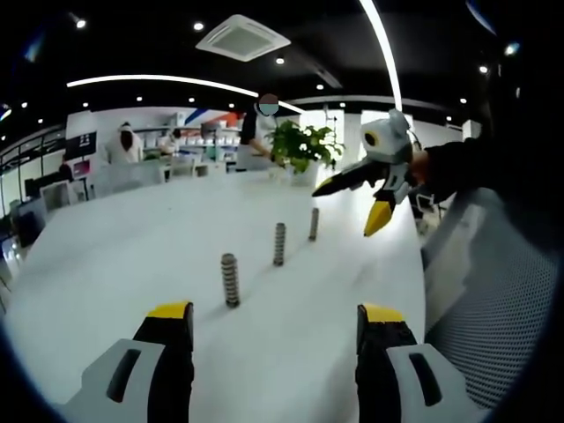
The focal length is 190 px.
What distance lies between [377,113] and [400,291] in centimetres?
469.3

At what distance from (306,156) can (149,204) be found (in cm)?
71.5

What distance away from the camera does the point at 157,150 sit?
121.96 inches

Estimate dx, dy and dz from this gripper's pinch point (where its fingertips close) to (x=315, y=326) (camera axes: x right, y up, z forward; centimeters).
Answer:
(2.9, -4.3, 3.7)

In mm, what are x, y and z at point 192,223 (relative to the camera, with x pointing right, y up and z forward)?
(-197, -11, 386)

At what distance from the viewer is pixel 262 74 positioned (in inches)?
118.87

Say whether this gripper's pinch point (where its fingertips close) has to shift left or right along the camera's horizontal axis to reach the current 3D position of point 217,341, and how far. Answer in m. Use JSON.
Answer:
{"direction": "left", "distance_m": 0.058}

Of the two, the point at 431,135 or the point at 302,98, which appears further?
the point at 302,98

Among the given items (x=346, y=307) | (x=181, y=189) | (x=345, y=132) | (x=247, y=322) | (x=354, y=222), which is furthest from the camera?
(x=345, y=132)

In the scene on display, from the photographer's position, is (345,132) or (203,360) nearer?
(203,360)

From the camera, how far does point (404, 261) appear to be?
262 millimetres

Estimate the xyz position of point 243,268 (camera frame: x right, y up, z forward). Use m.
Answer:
(-0.049, -0.067, 0.241)

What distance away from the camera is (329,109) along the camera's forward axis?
13.916 feet

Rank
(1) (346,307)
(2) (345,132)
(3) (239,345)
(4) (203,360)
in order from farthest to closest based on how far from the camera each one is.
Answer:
(2) (345,132) → (1) (346,307) → (3) (239,345) → (4) (203,360)

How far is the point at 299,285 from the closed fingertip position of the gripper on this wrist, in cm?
10.2

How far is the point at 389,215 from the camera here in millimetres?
205

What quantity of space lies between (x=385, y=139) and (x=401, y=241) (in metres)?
0.225

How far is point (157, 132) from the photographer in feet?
10.664

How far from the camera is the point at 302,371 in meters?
0.106

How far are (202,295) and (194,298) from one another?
0.010 m

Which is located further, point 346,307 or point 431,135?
point 431,135

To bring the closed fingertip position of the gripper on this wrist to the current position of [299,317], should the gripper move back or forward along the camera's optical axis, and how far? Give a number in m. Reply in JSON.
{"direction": "forward", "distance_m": 0.048}

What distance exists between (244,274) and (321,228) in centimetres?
21.2

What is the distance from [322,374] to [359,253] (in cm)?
22.1

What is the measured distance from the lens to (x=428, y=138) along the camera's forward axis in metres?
2.959

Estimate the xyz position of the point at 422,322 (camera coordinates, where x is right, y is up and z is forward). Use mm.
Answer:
(156, -115, 136)

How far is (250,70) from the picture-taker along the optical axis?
112.42 inches
